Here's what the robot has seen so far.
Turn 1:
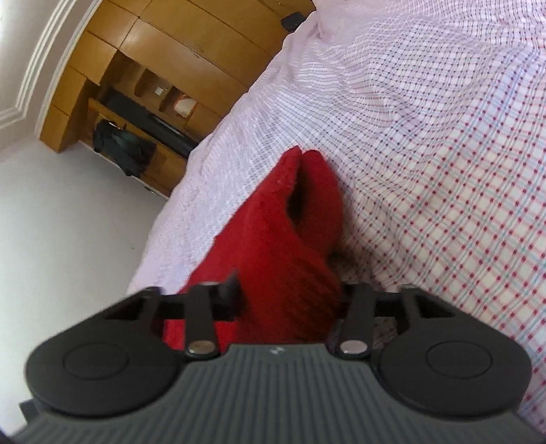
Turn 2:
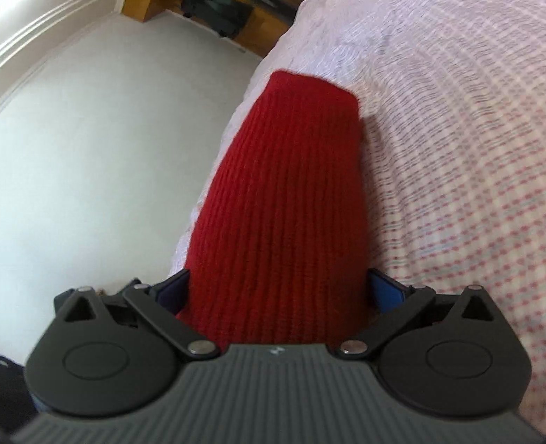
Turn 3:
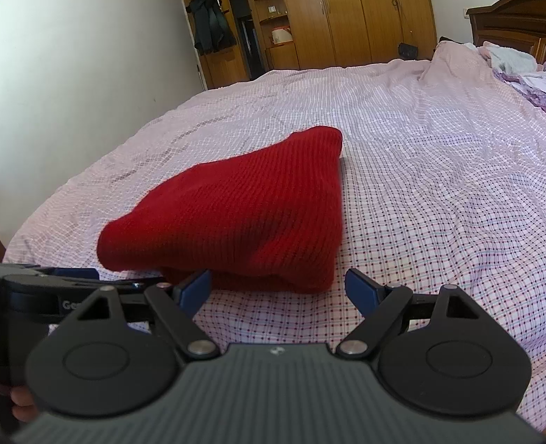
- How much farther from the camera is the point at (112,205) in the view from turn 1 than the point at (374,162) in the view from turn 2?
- 8.3 ft.
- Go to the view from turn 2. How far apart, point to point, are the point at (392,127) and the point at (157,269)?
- 6.5 ft.
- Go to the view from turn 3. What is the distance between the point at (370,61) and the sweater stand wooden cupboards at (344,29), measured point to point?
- 1.4 ft.
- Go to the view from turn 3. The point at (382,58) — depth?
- 7.0 ft.
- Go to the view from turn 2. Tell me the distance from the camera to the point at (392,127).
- 0.6 ft.
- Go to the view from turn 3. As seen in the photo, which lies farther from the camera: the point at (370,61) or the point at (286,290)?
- The point at (370,61).
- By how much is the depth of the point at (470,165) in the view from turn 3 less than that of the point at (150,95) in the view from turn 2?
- 6.0 ft.
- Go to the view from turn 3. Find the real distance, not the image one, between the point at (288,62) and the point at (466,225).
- 10.0 ft.
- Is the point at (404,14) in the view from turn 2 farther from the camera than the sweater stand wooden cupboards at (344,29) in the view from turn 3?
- No.
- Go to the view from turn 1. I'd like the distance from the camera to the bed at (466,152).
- 0.3 ft.
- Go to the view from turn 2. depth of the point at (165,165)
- 6.8 ft.
